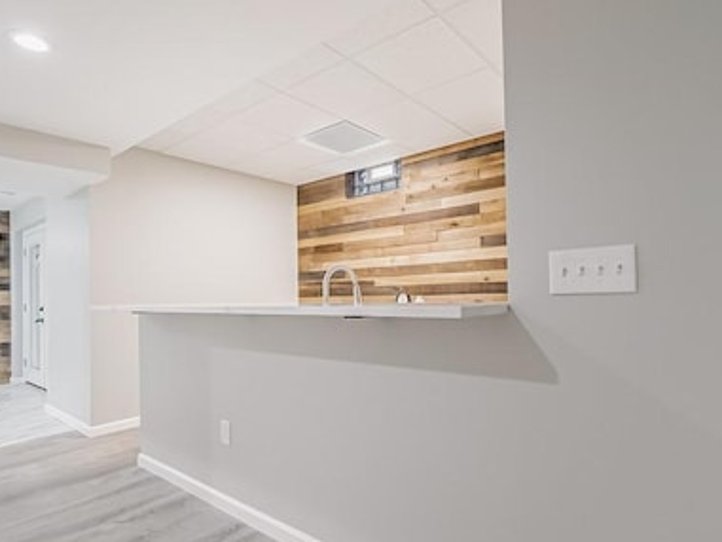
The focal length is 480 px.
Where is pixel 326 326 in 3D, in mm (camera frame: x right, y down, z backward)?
(-135, 245, -2077)

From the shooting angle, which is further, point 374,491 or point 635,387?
point 374,491

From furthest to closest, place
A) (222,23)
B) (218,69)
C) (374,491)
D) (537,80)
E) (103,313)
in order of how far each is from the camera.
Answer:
1. (103,313)
2. (218,69)
3. (222,23)
4. (374,491)
5. (537,80)

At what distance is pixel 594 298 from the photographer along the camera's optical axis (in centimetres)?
133

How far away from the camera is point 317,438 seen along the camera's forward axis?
214 cm

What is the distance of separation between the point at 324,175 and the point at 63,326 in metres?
3.05

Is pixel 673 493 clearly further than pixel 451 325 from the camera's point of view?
No

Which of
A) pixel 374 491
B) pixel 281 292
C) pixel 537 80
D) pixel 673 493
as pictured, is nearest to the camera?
pixel 673 493

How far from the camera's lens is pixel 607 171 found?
133cm

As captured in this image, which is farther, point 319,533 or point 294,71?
point 294,71

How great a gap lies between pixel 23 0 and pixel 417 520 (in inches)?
110

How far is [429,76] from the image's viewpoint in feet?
10.0

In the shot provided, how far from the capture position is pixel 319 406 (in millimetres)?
2122

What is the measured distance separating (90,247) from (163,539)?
9.24 ft

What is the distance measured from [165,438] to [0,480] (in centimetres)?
115

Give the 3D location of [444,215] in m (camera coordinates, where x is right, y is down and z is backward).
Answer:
(0.82, -0.53, -4.51)

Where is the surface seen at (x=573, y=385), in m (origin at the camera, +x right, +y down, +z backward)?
(0.64, 0.34, -1.36)

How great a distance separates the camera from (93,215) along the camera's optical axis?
4362 mm

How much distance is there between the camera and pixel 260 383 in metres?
2.43

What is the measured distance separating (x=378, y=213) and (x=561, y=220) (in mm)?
3749

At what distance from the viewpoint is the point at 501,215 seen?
4082mm

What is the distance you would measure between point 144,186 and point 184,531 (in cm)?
331

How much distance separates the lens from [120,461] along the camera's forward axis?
3.57 metres
